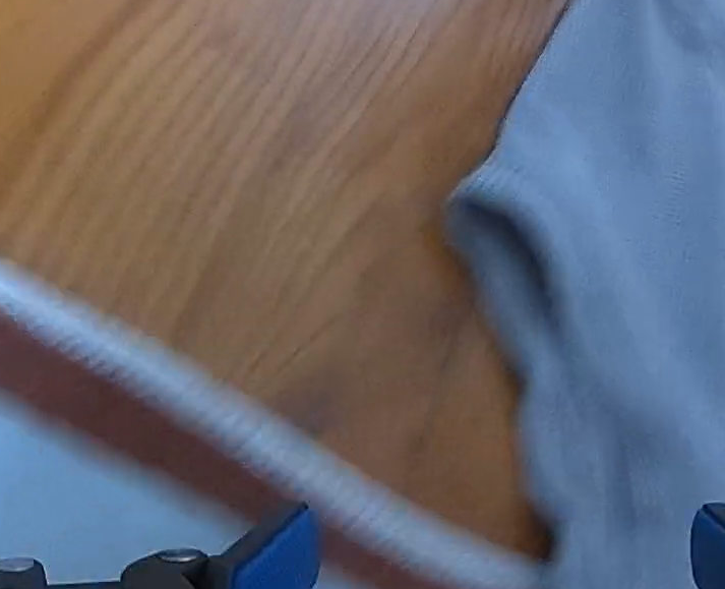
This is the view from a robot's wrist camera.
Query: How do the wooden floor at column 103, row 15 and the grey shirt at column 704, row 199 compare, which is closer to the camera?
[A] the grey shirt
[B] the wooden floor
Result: B
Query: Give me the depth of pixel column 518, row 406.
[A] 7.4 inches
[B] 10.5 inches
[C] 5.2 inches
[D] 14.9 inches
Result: A
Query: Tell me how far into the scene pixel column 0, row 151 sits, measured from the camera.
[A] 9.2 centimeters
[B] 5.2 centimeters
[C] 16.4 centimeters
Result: C
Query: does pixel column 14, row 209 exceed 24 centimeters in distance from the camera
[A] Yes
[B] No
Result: B
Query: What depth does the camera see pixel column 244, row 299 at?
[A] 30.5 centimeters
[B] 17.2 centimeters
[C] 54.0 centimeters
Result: B
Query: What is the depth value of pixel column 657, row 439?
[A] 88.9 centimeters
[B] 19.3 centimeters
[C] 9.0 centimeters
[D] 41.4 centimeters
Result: B
